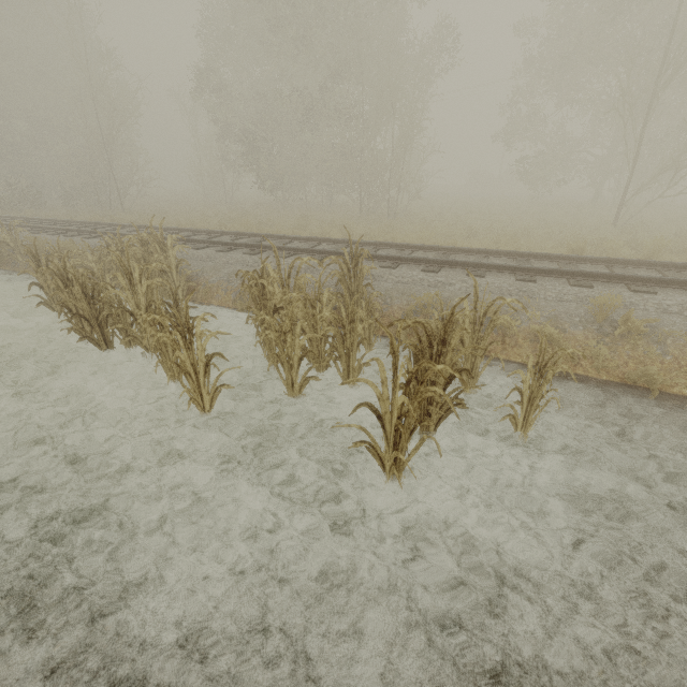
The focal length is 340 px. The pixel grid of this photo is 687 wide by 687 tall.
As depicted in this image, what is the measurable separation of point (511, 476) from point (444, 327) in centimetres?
180

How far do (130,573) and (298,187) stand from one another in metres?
22.2

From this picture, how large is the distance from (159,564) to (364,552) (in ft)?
5.79

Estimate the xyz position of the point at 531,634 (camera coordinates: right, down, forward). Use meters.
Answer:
(1.36, 2.10, 2.48)

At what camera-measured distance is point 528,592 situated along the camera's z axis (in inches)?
107

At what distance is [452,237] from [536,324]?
8.50 m

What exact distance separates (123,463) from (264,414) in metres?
1.70

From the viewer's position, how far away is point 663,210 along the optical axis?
19156 millimetres

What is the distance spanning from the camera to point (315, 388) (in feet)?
17.4

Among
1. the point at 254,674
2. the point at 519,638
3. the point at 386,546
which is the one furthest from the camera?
the point at 386,546

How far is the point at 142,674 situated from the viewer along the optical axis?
229 cm

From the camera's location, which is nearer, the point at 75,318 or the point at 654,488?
the point at 654,488

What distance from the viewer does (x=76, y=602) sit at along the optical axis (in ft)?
8.78

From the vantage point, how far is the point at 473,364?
4.76m

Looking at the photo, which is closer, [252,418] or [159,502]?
[159,502]

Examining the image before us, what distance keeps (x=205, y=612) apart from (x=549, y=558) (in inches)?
112

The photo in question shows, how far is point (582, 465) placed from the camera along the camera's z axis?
384 cm

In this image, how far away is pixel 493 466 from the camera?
3850 millimetres

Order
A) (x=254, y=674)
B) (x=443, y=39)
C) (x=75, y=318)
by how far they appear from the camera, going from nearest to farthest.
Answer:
(x=254, y=674) → (x=75, y=318) → (x=443, y=39)

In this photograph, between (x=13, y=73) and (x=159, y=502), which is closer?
(x=159, y=502)

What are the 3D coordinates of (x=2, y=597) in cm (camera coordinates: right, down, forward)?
(-269, 200, 271)

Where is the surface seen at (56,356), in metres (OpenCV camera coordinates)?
(-5.30, 0.25, 6.34)

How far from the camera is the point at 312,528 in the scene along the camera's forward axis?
3.23m
